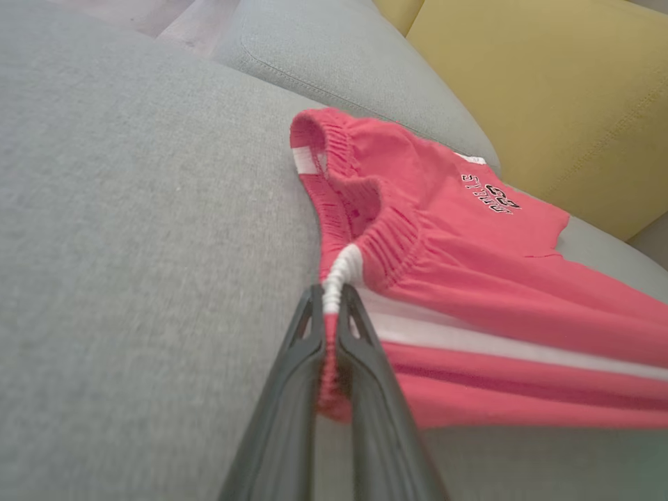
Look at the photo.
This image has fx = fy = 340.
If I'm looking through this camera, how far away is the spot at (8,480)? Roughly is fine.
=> 8 centimeters
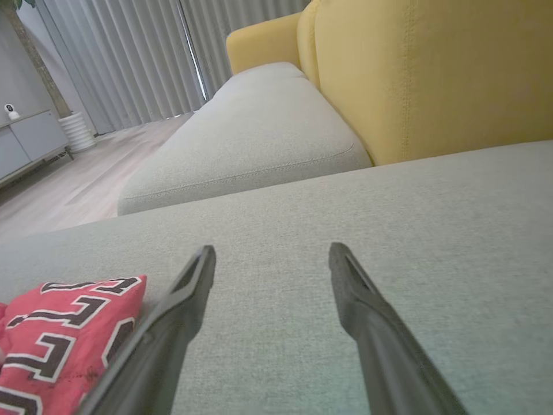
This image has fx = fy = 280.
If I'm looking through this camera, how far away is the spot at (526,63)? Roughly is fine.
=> 41 centimeters
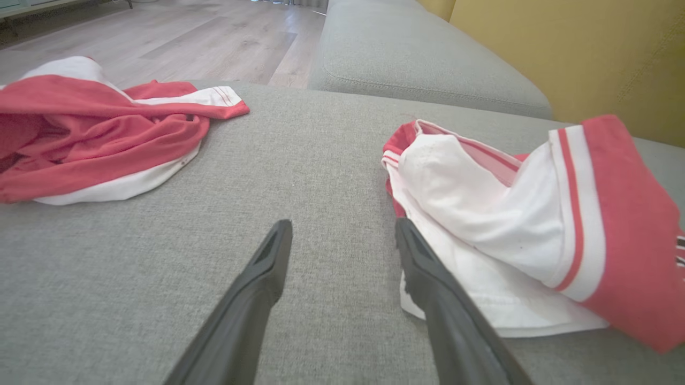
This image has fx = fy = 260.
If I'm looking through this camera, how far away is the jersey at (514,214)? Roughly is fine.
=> 14 centimeters
